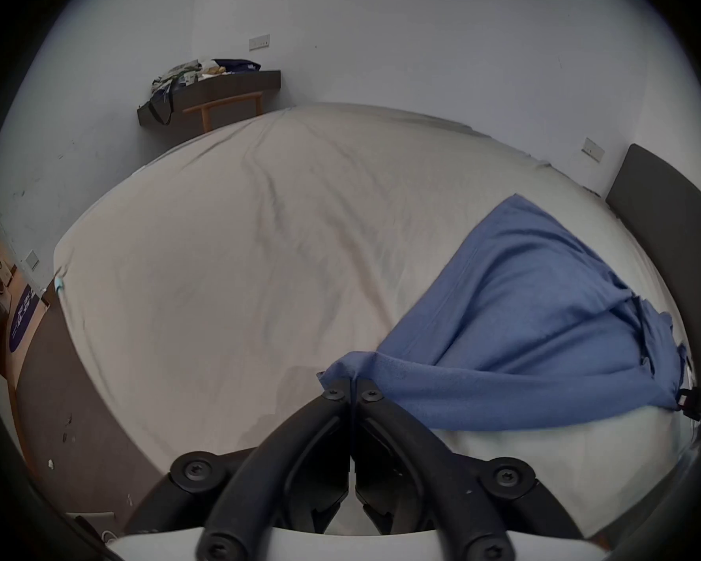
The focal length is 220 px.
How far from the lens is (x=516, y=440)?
0.11 m

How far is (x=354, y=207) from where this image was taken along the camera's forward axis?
259 millimetres

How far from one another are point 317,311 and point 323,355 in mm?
35

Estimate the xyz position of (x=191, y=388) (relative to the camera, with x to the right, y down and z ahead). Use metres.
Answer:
(-0.109, 0.073, 0.117)

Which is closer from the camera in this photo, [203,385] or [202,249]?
[203,385]

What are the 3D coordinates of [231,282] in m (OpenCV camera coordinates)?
(-0.103, 0.001, 0.178)

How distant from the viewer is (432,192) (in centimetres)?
30.9

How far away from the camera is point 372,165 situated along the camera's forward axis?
35.9cm

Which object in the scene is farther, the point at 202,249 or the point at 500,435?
the point at 202,249

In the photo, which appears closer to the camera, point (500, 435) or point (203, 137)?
point (500, 435)

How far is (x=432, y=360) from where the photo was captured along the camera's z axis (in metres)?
0.14

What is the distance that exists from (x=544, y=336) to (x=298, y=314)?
209mm

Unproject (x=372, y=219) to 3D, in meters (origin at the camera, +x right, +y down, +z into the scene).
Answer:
(0.024, -0.068, 0.246)

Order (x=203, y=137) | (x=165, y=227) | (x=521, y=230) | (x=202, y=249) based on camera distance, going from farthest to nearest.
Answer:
(x=203, y=137) → (x=521, y=230) → (x=165, y=227) → (x=202, y=249)

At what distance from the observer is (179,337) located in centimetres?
14.0

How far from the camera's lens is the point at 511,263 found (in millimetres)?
210

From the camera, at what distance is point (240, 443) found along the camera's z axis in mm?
101

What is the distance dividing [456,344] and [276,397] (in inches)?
5.06

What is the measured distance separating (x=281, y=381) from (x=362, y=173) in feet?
1.03

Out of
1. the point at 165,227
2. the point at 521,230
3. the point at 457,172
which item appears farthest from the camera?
the point at 457,172

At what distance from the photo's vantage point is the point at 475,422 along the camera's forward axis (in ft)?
0.36

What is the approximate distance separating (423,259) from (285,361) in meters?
0.15

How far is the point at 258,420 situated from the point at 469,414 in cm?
13.0
